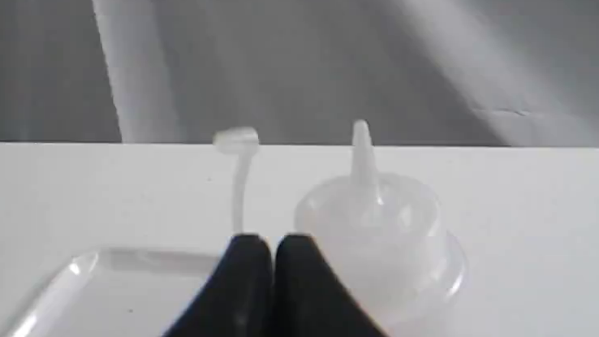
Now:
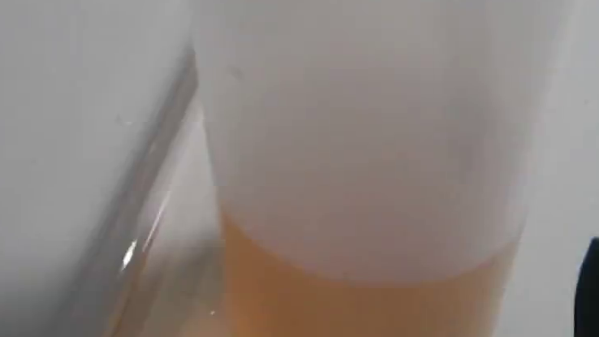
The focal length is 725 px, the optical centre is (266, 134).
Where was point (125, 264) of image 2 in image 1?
out of view
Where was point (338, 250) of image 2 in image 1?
out of view
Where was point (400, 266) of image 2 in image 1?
out of view
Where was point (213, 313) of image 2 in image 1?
out of view
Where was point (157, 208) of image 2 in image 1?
out of view
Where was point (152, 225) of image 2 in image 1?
out of view
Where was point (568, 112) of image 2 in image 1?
out of view
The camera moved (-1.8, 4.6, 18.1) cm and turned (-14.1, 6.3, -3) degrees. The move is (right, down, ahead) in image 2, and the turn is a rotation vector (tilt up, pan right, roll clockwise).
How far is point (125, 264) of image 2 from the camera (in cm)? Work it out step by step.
In image 1: out of view, so can't triangulate
Estimated depth ≈ 21.6 cm
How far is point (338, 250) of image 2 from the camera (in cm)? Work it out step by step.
In image 1: out of view, so can't triangulate
Estimated depth ≈ 14.1 cm
